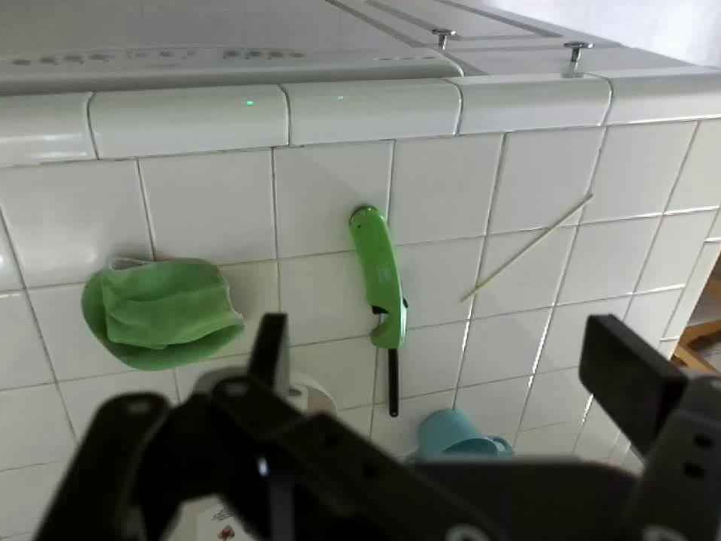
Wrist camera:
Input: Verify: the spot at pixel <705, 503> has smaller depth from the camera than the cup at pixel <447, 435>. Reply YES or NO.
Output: YES
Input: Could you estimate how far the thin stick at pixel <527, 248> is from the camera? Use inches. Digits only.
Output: 24.3
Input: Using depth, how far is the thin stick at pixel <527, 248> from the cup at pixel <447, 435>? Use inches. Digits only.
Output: 9.9
